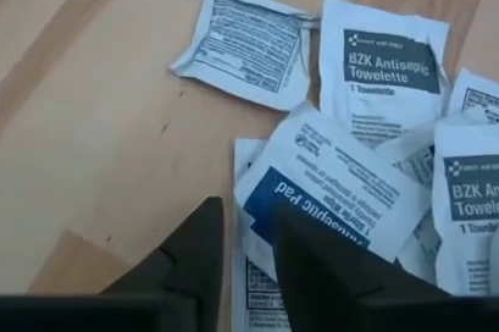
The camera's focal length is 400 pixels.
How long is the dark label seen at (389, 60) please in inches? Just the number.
1.3
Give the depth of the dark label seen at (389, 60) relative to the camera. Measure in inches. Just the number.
5.4
